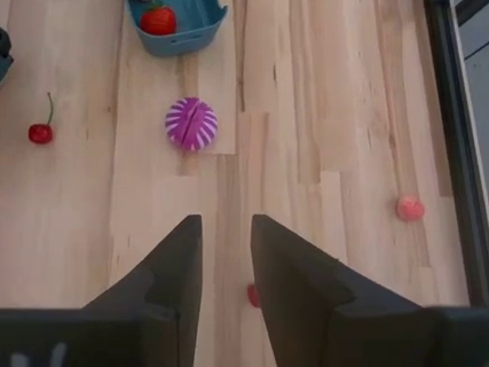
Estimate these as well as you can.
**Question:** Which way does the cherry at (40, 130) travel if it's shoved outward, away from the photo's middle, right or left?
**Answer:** Left

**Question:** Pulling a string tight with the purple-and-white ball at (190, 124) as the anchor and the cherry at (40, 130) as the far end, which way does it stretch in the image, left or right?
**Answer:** Left

